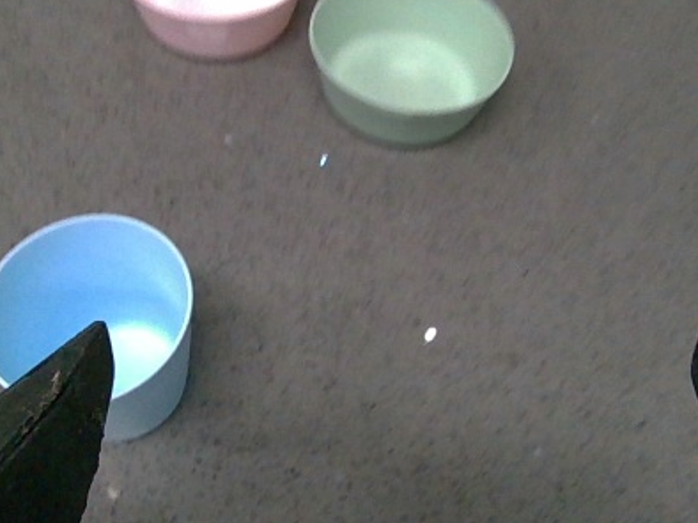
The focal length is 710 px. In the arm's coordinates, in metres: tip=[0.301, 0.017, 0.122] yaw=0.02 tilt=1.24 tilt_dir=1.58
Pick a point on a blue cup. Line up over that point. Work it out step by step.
Blue cup: at (89, 268)
Going straight down, the gripper lands: below the picture
Error right in the picture ~ -0.103 m
Error up in the picture ~ 0.119 m
Picture right, in the arm's axes = (cos(yaw), sin(yaw)) = (cos(0.02), sin(0.02)) = (1.000, 0.020)
Picture up, in the arm's axes = (-sin(yaw), cos(yaw)) = (-0.020, 1.000)
Move = error right * picture right + error up * picture up = -0.103 * (1.000, 0.020) + 0.119 * (-0.020, 1.000) = (-0.105, 0.117) m
Goal = tip + move = (0.301, 0.017) + (-0.105, 0.117) = (0.196, 0.134) m
Distance to move = sqrt((-0.105)**2 + 0.117**2) = 0.157 m
Lined up before moving (within 0.02 m)? 0.157 >= 0.02, so no
